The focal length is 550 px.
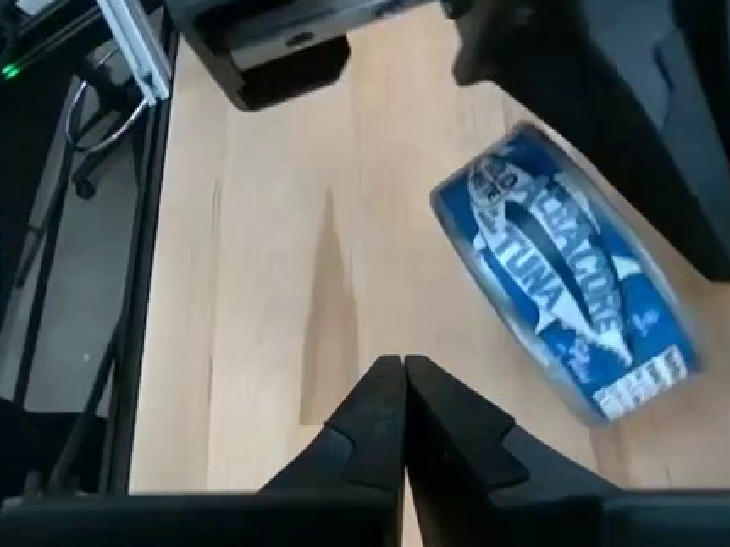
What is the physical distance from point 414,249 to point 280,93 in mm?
116

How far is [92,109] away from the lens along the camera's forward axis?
2100mm

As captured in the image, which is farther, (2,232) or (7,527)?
(2,232)

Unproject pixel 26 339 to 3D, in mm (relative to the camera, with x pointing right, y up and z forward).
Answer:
(-1130, -221, 1804)

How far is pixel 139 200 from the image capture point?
14.28 inches

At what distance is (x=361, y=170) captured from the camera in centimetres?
27.7

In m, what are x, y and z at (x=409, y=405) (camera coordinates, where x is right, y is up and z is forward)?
(0.007, -0.021, 0.086)

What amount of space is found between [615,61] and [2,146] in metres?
2.428

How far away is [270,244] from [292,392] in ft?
0.270

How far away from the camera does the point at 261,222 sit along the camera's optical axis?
0.298m

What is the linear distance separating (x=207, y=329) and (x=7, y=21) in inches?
16.57

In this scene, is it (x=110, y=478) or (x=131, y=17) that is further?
(x=131, y=17)

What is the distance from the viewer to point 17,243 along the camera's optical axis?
2.008m

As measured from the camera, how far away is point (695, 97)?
0.351 ft

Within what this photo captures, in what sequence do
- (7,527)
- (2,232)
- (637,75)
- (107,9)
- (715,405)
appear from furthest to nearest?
(2,232) > (107,9) > (715,405) > (637,75) > (7,527)

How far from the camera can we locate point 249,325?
273 mm

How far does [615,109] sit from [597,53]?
0.58 inches

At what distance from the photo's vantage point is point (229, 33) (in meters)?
0.107

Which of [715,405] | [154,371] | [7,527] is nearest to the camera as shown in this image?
[7,527]

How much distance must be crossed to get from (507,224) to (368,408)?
0.215 ft

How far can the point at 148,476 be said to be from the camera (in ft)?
0.872

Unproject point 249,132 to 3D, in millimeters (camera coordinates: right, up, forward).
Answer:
(-70, 84, 332)

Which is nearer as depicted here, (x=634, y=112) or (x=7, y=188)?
(x=634, y=112)
